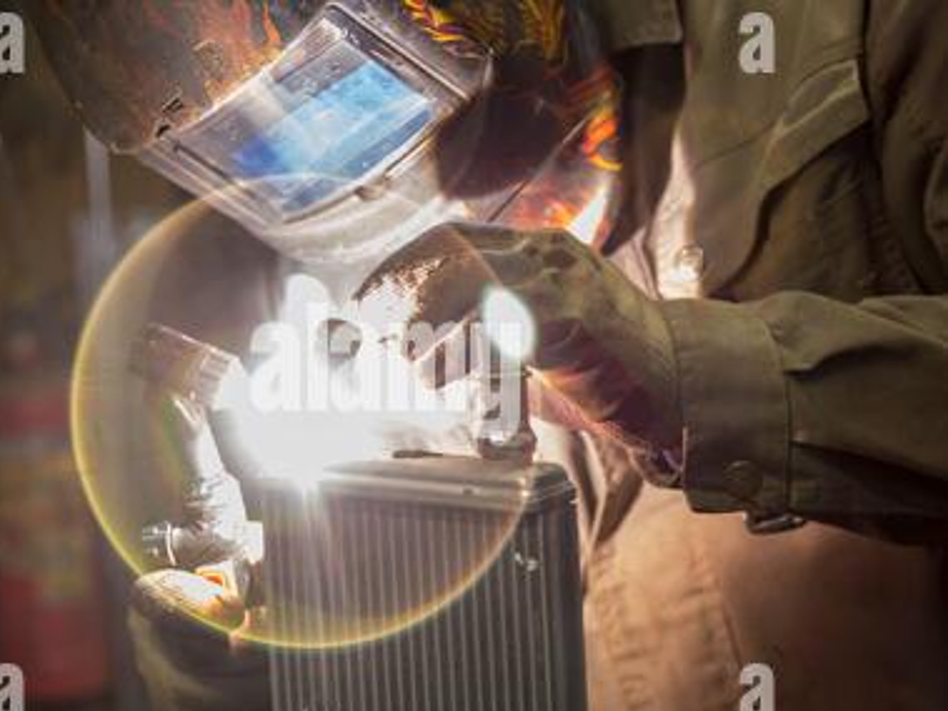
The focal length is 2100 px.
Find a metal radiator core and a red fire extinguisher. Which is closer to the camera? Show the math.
Metal radiator core: pixel (413, 569), depth ≈ 110.2 cm
Red fire extinguisher: pixel (38, 534), depth ≈ 241.2 cm
Depths: 110.2 < 241.2
Answer: metal radiator core
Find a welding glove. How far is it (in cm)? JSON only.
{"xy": [571, 321], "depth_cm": 106.4}
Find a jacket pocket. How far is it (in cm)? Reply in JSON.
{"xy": [774, 168], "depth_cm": 120.9}
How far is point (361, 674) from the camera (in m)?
1.132
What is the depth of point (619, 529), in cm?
133.7
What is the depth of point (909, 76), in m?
1.177
